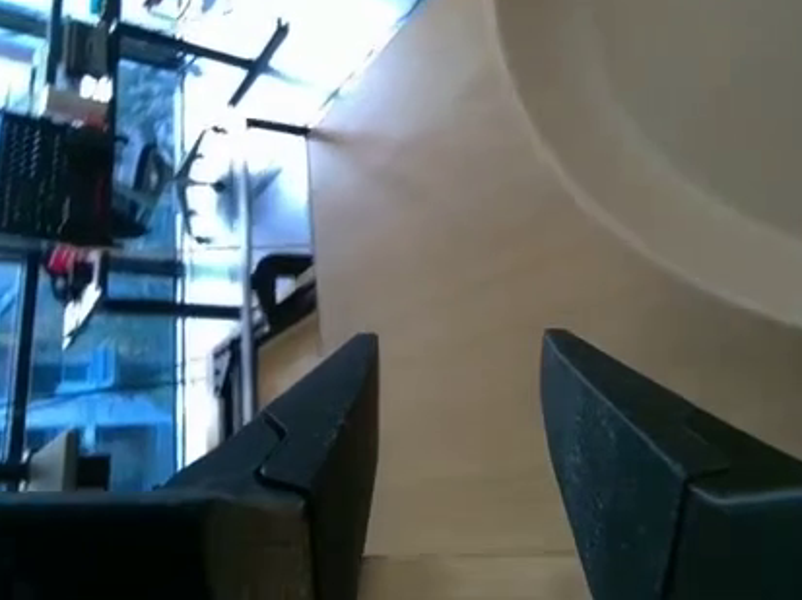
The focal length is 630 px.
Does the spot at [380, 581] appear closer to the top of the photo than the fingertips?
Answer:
no
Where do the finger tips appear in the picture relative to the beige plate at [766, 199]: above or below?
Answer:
below
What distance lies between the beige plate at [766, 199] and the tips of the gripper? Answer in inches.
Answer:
2.9
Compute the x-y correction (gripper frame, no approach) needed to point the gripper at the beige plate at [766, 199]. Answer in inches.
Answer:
2.6 to the right, 0.8 up
